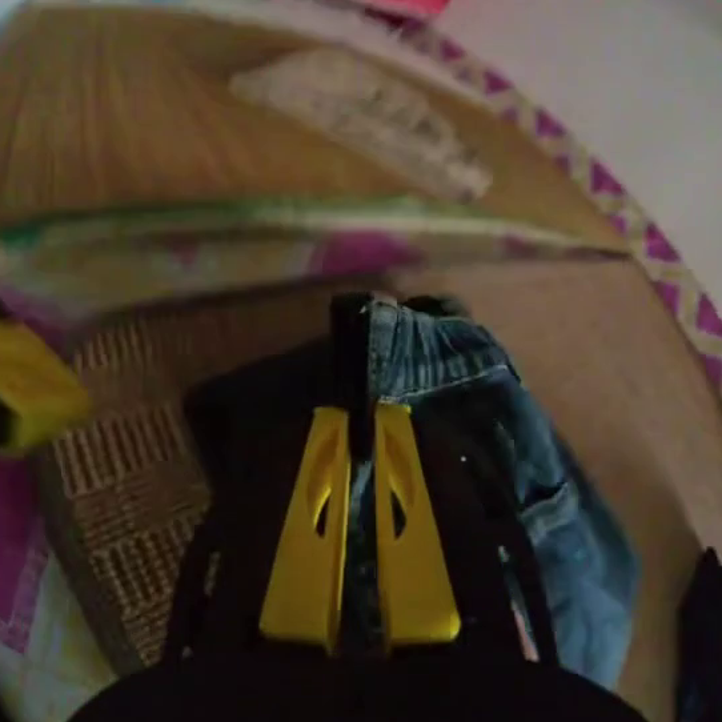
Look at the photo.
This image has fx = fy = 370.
Of the spot at (148, 500) and the spot at (689, 490), the one farther from the camera is the spot at (689, 490).
For the woven mat seen at (125, 477) versus the spot at (233, 76), closer to the camera is the woven mat seen at (125, 477).
The image puts the spot at (64, 295) at a depth of 22 cm.
The camera depth at the spot at (296, 339) is 29 cm.
Depth comparison of the spot at (47, 285) and the spot at (520, 304): the farther is the spot at (520, 304).
Taking depth into account, the spot at (520, 304) and the spot at (148, 500) are 50 cm apart.
